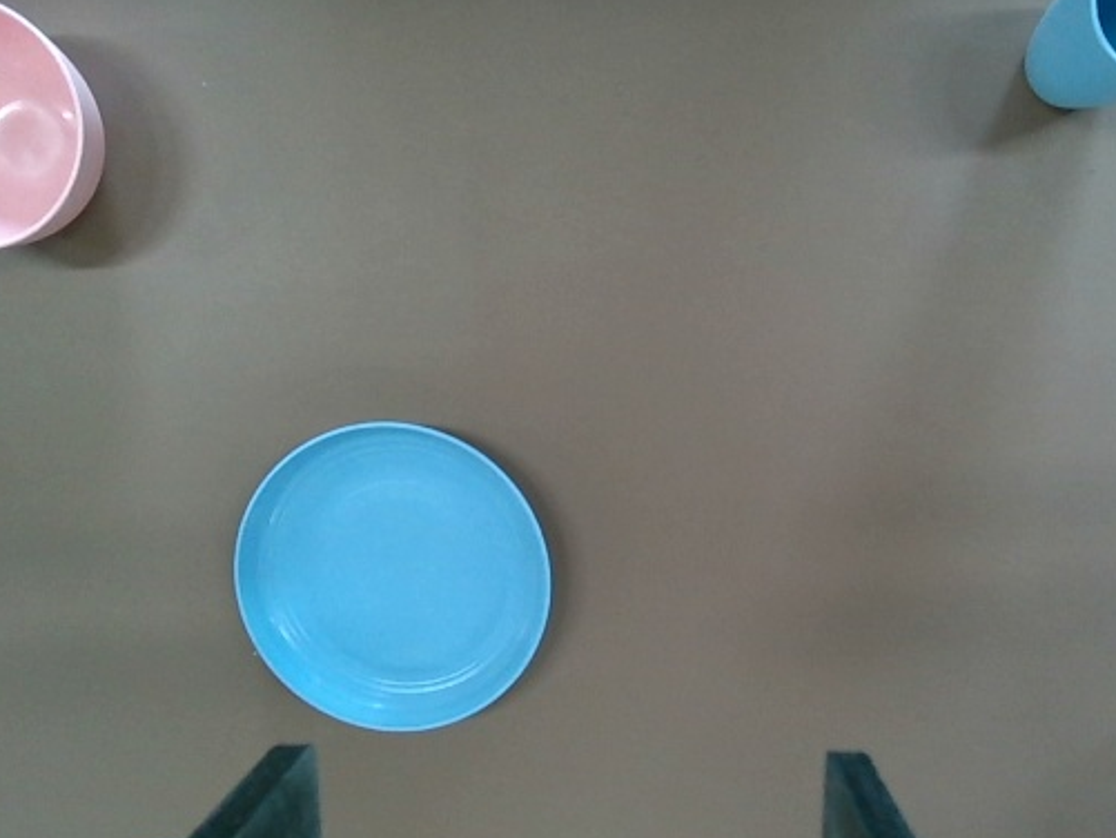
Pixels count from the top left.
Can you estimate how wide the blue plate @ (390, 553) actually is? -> 19.9 cm.
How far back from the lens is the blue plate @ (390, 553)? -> 55.4 cm.
